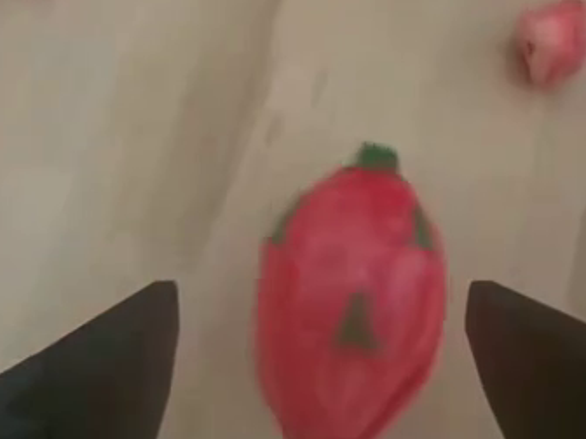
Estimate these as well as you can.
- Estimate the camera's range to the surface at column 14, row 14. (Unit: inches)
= 7.3
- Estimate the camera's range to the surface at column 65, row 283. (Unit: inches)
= 6.6
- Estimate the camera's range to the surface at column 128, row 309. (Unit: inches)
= 3.5
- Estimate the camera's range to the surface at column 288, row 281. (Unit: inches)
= 5.1
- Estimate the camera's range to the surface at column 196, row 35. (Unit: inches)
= 7.3
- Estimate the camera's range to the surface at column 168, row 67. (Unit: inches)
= 7.2
